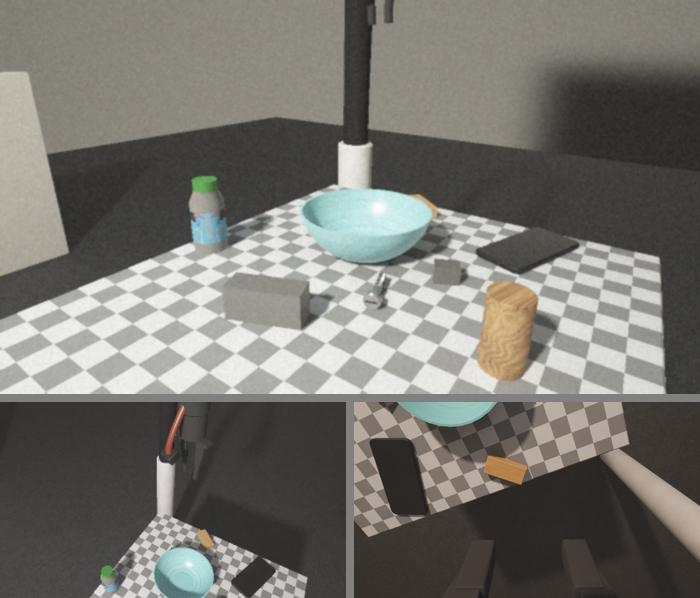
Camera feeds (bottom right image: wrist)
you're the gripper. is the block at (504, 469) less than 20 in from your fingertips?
Yes
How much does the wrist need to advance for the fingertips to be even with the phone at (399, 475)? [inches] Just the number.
11.4
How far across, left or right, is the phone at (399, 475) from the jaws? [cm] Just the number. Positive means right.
-22.5
